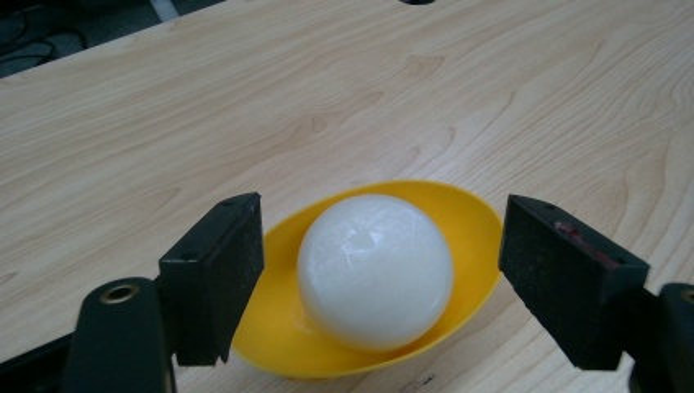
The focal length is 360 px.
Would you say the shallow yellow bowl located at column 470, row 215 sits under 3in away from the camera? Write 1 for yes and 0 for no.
0

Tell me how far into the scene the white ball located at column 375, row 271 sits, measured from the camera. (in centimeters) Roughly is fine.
14cm.

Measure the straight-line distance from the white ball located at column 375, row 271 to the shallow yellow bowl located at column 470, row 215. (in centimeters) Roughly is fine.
It comes to 6cm.

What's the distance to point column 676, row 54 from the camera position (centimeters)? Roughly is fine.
About 30cm.

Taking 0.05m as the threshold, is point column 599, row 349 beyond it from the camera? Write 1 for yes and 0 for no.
1

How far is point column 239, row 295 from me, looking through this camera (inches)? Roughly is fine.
Roughly 3in.

